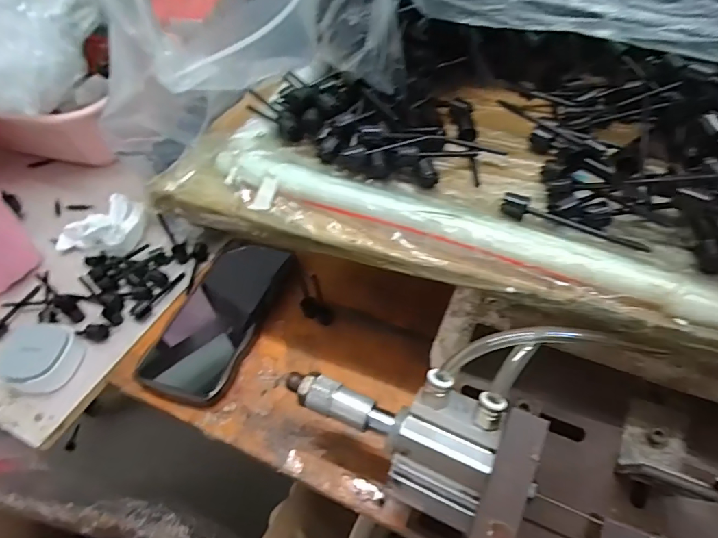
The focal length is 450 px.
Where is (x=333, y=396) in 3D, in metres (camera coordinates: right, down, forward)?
(-0.016, 0.081, 0.284)

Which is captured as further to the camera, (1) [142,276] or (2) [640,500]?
(1) [142,276]

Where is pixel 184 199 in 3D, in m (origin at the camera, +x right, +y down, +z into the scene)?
(-0.124, -0.050, 0.325)

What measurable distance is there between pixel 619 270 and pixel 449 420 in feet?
0.403

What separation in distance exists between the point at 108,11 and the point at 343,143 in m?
0.528

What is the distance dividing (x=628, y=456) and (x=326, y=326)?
248 millimetres

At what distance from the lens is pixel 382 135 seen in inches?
11.96

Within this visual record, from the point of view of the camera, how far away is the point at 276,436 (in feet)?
1.119

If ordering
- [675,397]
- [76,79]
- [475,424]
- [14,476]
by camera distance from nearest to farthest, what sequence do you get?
1. [475,424]
2. [675,397]
3. [76,79]
4. [14,476]

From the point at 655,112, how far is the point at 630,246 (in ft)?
0.377

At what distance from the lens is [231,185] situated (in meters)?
0.317

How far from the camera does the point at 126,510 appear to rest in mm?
561

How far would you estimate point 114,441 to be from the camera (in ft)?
3.545

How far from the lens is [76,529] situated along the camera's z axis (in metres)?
0.565

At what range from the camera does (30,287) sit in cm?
45.0

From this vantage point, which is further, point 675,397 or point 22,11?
point 22,11

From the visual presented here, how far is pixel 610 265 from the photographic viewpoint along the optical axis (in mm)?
231

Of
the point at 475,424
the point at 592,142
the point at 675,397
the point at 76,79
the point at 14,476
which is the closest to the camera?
the point at 475,424

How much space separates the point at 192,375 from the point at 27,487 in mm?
522

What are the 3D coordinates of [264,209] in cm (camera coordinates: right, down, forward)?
(-6.4, -4.1, 30.7)

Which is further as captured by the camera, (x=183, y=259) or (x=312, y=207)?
(x=183, y=259)

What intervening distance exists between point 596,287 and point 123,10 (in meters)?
0.727

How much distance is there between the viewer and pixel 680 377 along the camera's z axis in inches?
11.49
